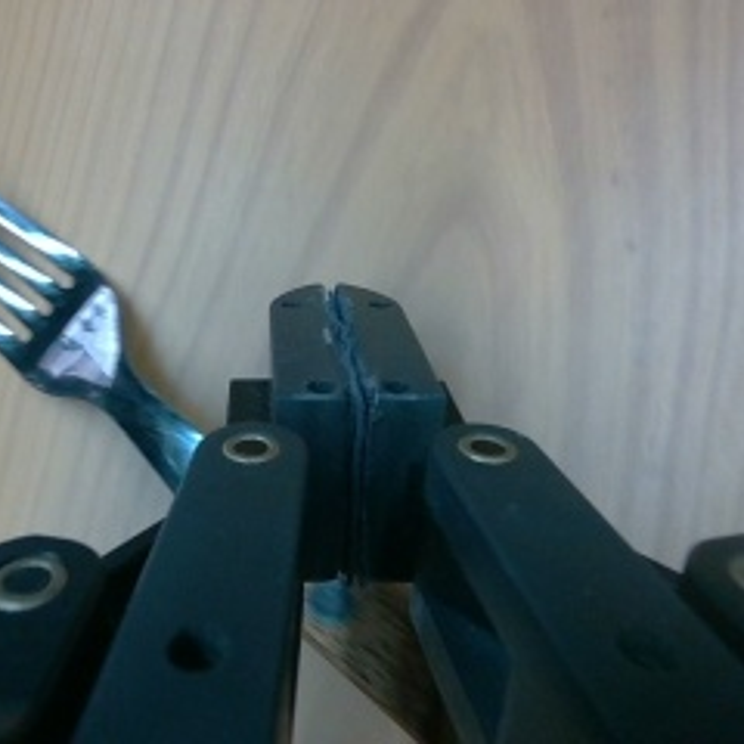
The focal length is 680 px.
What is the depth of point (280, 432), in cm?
7.9
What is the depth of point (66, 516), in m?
0.121
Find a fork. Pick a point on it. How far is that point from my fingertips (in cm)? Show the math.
Where the fingertips would meet: pixel (315, 343), depth: about 10.8 cm
Fork: pixel (32, 286), depth: about 13.3 cm
Forward = object depth - fingertip depth = 13.3 - 10.8 = 2.5 cm
Right of the fingertips: about -5.5 cm
Down from the fingertips: about -1.2 cm
Distance = sqrt(forward^2 + right^2 + down^2) = sqrt(2.5^2 + (-5.5)^2 + (-1.2)^2) = 6.2 cm
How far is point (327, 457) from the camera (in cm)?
8.3
